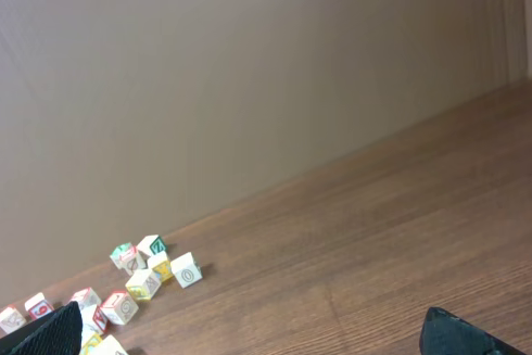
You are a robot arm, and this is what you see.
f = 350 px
Q1. If the gripper and the yellow-faced cube seen at column 160, row 262 were listed in the camera's left-to-right order, would the yellow-faced cube seen at column 160, row 262 come last?
A1. no

Q2. In a left-to-right scan of the image, is the pale cube seen at column 118, row 307 met before or after the midpoint?
A2. before

